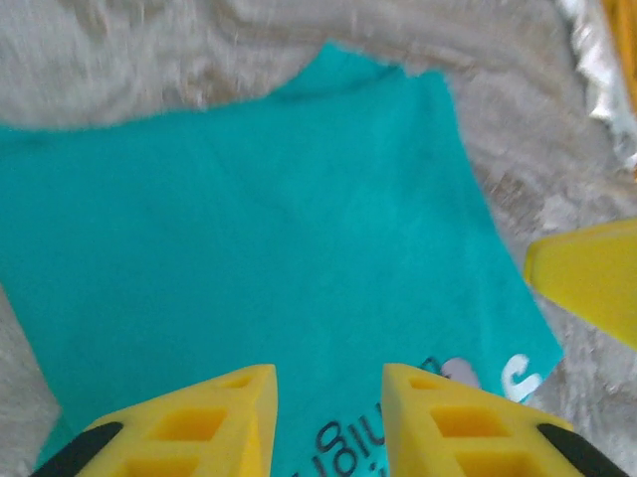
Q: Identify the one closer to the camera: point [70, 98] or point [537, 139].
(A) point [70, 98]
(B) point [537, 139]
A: A
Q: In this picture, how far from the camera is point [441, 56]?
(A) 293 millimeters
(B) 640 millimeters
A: A
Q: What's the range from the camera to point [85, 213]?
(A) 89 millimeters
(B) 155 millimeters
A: B
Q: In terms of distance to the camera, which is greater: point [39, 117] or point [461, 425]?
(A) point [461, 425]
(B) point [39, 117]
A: B
